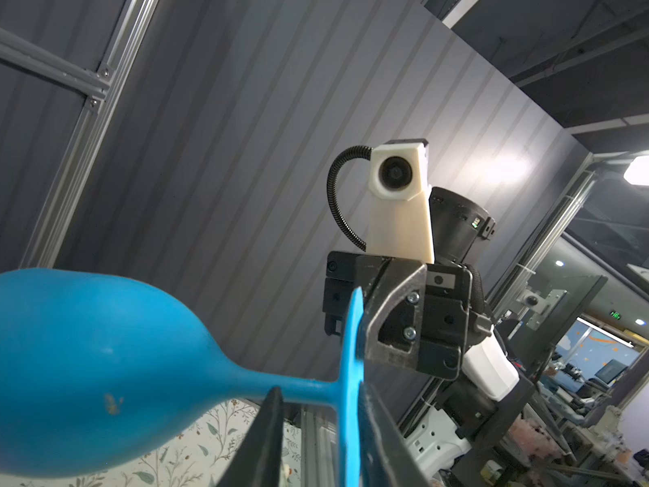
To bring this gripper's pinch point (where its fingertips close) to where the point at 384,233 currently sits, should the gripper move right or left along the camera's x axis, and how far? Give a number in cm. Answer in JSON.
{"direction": "right", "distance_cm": 4.6}

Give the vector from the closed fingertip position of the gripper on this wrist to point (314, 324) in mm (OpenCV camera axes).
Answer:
(-24, 147, 616)

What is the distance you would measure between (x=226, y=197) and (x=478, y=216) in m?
0.53

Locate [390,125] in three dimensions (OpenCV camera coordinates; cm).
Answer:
(14.8, -24.8, 61.9)

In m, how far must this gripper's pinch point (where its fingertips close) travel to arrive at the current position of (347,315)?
0.03

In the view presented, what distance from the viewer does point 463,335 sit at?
7.28 inches

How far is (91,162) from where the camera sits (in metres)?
0.58

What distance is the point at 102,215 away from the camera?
24.22 inches

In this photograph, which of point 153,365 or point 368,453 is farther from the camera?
point 153,365

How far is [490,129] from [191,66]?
67.3 cm

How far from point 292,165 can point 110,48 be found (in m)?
0.41

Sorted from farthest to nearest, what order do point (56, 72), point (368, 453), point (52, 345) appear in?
point (56, 72)
point (52, 345)
point (368, 453)

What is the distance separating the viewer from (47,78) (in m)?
0.45

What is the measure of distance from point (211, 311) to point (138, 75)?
0.51 m

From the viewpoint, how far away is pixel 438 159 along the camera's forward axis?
2.114 feet

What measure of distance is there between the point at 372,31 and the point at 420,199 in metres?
0.56

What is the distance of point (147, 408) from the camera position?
10.0 centimetres

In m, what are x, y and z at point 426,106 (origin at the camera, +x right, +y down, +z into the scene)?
(0.227, -0.287, 0.616)

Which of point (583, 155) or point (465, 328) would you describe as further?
point (583, 155)

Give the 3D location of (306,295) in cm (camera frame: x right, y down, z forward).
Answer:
(-4.6, 12.3, 69.0)

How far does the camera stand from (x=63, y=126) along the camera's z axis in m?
0.53

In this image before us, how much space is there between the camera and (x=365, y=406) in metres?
0.08

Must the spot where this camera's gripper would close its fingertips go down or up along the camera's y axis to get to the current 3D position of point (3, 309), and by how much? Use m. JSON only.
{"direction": "up", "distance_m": 0.029}

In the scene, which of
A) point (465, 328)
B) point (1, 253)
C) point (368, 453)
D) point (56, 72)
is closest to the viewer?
point (368, 453)

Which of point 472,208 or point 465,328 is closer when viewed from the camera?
point 465,328

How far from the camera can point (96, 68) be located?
528 millimetres

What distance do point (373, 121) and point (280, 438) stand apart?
0.63 metres
